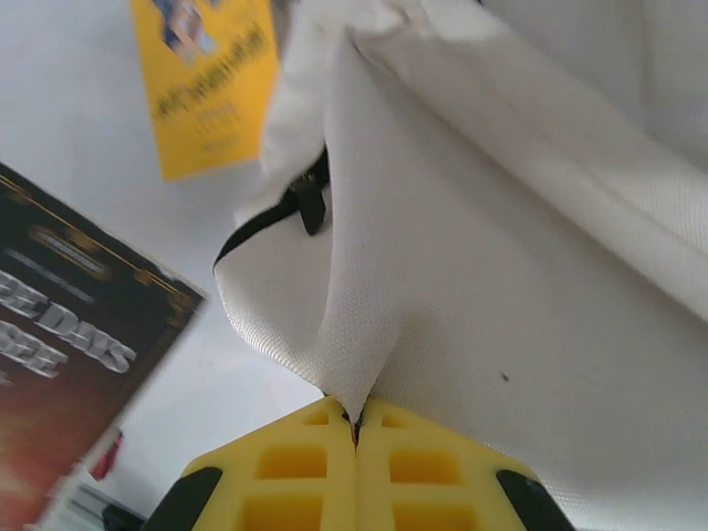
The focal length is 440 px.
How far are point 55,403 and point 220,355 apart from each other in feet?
0.559

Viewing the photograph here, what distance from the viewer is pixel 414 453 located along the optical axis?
0.234 feet

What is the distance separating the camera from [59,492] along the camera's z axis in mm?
207

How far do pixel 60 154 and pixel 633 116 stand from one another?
0.504 meters

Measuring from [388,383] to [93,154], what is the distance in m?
0.435

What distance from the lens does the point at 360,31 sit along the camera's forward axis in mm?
210

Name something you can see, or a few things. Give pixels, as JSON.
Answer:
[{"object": "cream fabric", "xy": [498, 254]}]

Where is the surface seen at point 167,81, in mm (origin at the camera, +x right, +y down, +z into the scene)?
(-143, -143, 334)

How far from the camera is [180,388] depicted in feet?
1.362

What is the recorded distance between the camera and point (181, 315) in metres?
0.232

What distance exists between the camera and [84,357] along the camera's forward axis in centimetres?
21.7

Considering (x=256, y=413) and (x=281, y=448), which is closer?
(x=281, y=448)

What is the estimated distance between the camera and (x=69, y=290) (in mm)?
218

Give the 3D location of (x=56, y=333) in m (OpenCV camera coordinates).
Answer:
(-0.147, 0.034, 0.214)

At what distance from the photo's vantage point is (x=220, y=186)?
1.117 ft

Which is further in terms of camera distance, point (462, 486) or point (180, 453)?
point (180, 453)

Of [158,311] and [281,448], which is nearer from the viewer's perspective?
[281,448]

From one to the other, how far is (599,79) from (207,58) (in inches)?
9.89
